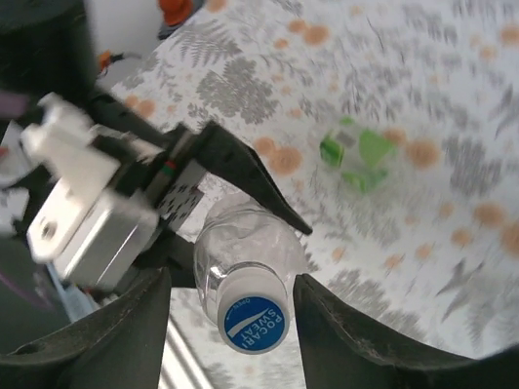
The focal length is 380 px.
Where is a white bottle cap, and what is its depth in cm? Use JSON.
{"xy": [252, 297], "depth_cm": 15.2}
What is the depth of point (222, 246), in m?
0.199
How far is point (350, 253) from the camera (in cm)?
46.5
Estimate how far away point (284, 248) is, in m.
0.198
